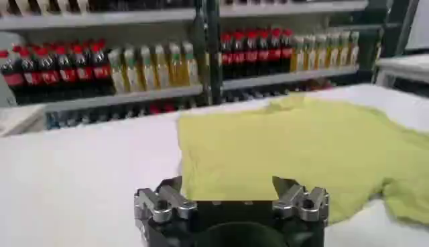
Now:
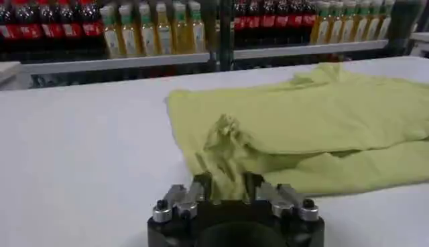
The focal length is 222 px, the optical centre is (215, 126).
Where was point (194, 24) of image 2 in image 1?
[188, 62]
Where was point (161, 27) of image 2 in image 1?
[159, 66]
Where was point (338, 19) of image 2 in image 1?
[312, 50]
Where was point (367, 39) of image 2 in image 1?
[340, 66]
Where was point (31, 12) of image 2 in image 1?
[51, 61]
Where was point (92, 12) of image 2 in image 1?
[102, 57]
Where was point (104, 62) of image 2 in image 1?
[111, 98]
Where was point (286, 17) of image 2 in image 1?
[267, 52]
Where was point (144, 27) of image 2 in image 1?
[145, 67]
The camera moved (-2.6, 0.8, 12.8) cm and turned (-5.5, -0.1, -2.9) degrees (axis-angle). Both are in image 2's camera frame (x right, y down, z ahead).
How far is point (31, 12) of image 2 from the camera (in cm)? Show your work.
In image 1: (51, 61)
Lens distortion: small
Corrected for the turn = (51, 61) rotated by (5.5, 0.1, 2.9) degrees = (50, 29)
Disparity in x = 50 − 31 = 19 px
Pixels from centre = 50 − 215 = -165 px
Depth = (focal length × move right − pixels from centre × move ahead) ÷ disparity = (222 × (-2.6) − (-165) × 12.8) ÷ 19 = (-577.2 − (-2112)) ÷ 19 = 1534.8 ÷ 19 = 80.8 cm
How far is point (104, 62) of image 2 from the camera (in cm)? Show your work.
In image 1: (111, 98)
Lens distortion: small
Corrected for the turn = (111, 98) rotated by (5.5, 0.1, 2.9) degrees = (112, 71)
Disparity in y = 71 − 62 = 9 px, too small to triangulate
Depth by eye ≈ 92.1 cm
